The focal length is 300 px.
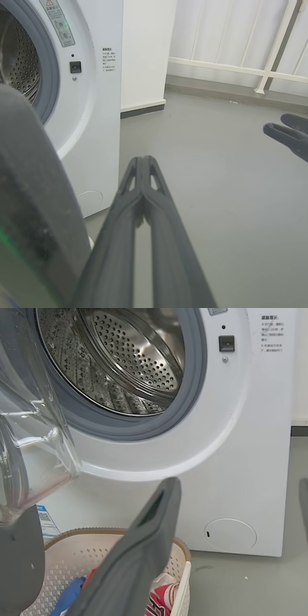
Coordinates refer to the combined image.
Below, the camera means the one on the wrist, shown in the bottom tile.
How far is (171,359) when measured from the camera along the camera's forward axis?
2.773 ft

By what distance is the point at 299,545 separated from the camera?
0.663 meters

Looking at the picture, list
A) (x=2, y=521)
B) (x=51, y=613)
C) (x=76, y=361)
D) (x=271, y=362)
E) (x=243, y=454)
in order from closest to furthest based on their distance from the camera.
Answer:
(x=2, y=521), (x=271, y=362), (x=243, y=454), (x=51, y=613), (x=76, y=361)

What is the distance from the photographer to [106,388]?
88.9cm

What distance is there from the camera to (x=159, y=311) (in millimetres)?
804

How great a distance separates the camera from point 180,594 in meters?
0.459

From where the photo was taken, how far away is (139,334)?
85.2 cm

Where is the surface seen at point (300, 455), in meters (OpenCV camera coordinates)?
(0.491, -0.023, 0.955)

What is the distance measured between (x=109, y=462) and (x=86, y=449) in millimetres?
47

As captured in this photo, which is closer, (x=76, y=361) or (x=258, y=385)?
(x=258, y=385)

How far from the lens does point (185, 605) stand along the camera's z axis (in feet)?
1.616

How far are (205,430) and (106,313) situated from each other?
520mm

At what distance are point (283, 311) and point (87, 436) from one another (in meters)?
0.406

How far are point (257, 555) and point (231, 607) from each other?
12.4 centimetres

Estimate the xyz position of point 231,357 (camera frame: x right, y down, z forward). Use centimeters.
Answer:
(10.9, -15.3, 43.0)

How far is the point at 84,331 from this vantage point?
906 millimetres

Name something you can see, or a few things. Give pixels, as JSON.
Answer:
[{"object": "pale perforated basket", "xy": [175, 594]}]

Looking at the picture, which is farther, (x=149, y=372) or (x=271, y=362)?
(x=149, y=372)
